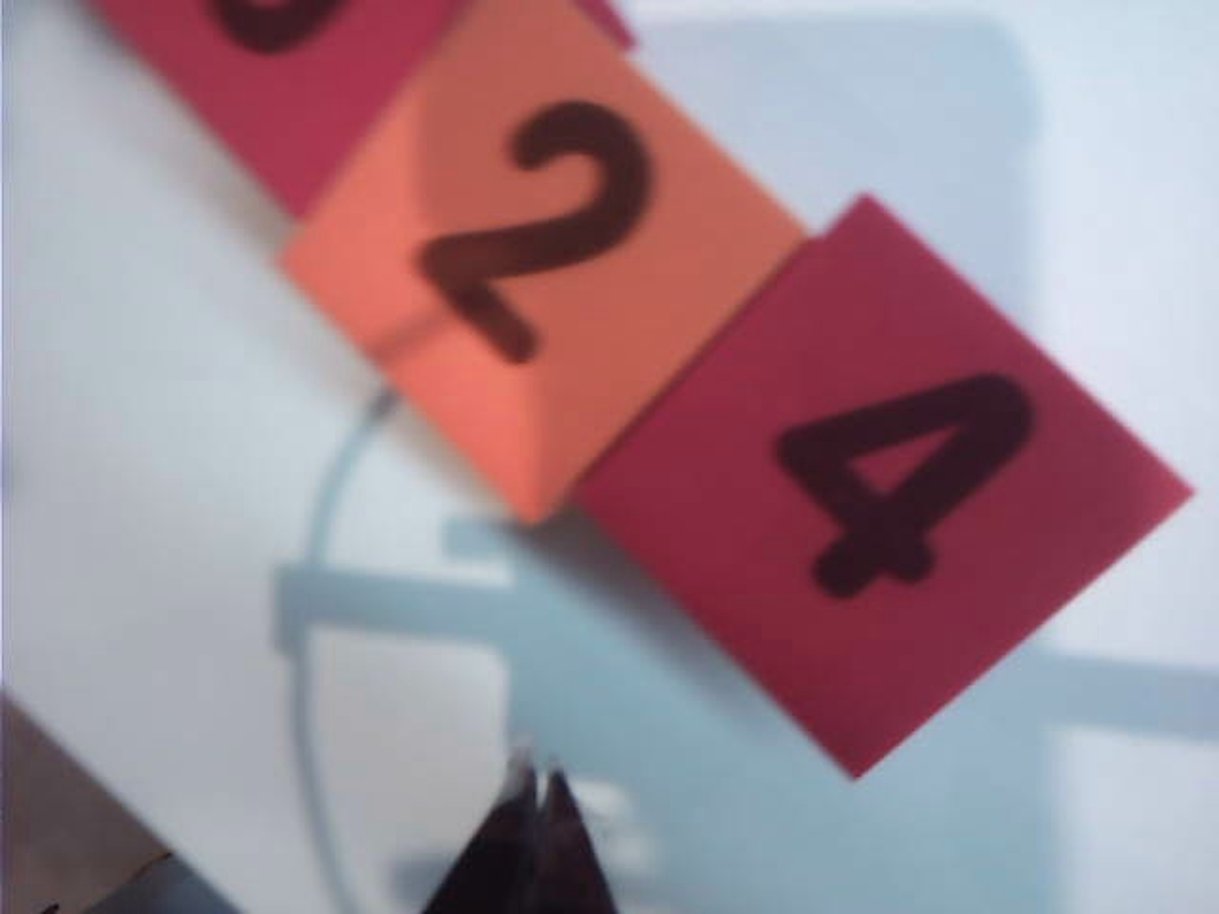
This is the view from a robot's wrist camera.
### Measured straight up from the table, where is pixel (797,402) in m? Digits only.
0.051

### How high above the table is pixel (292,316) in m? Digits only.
0.000

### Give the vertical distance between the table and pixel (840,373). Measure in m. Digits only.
0.051

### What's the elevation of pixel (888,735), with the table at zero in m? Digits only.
0.050

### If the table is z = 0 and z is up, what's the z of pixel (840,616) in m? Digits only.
0.050

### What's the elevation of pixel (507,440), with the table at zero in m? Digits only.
0.050

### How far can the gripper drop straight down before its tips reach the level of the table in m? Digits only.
0.068

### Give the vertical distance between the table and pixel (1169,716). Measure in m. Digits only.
0.000

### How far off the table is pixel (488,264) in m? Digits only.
0.051

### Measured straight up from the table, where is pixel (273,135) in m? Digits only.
0.050

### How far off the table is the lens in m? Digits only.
0.154

